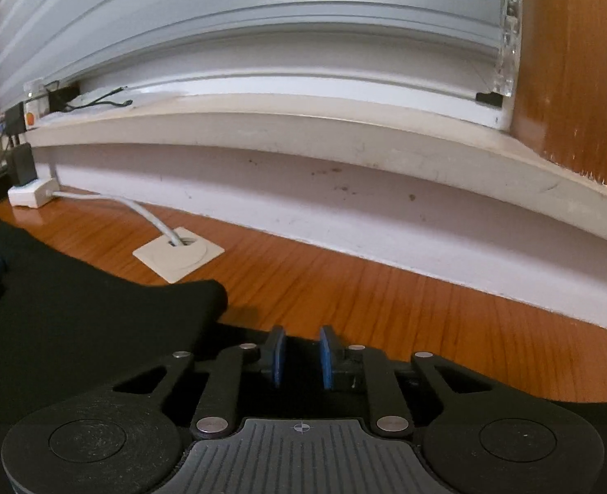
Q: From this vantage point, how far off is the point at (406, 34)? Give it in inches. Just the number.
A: 7.7
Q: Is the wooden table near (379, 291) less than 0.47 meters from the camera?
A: Yes.
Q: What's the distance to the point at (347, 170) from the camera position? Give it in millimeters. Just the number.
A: 211
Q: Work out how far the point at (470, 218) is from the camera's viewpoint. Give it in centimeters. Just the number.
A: 18.3
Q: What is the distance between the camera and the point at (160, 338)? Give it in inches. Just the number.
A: 4.9
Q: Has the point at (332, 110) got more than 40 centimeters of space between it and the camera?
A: No.
